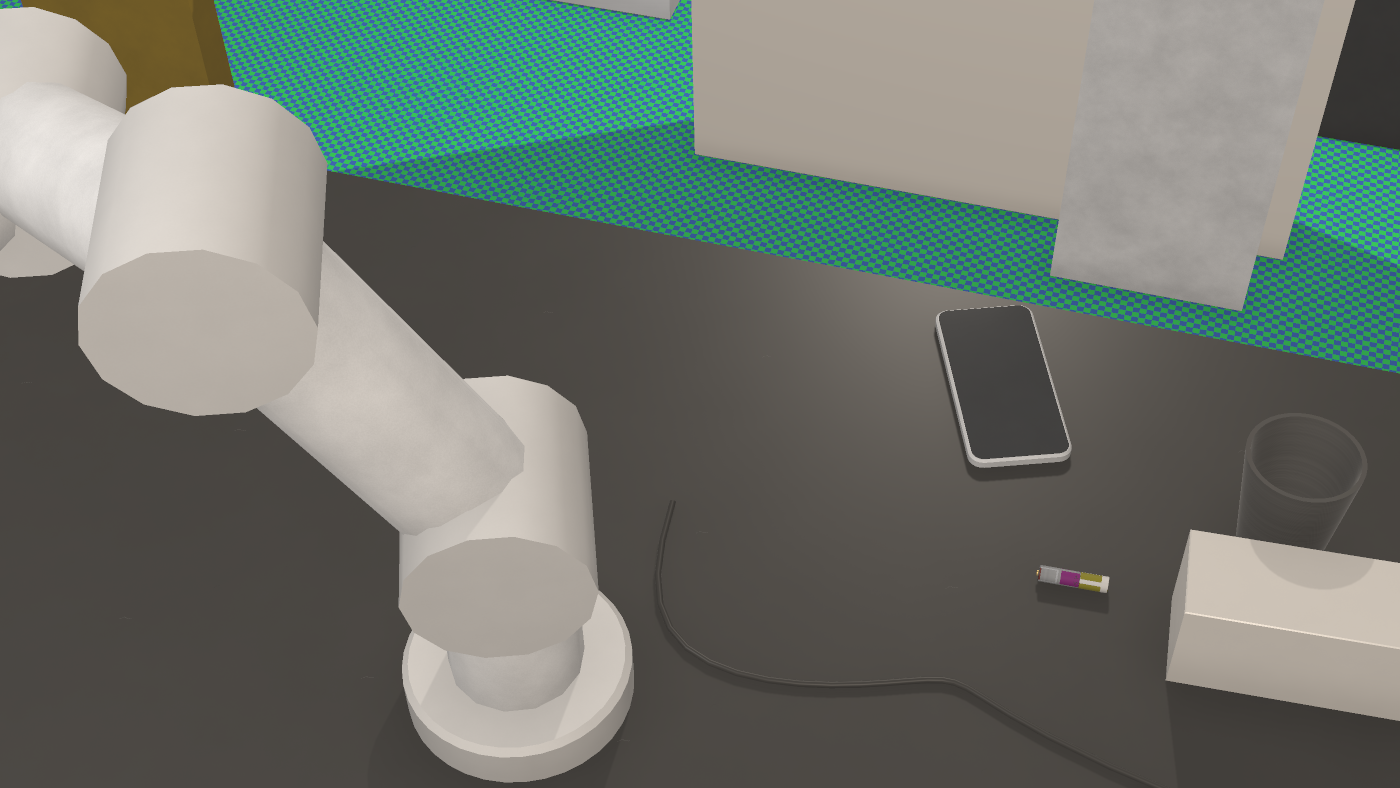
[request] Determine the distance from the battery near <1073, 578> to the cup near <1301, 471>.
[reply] About 0.16 m.
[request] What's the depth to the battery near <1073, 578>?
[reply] About 1.22 m.
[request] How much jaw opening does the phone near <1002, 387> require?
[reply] About 0.07 m.
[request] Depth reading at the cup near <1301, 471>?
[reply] About 1.22 m.
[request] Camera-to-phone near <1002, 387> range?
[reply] About 1.34 m.
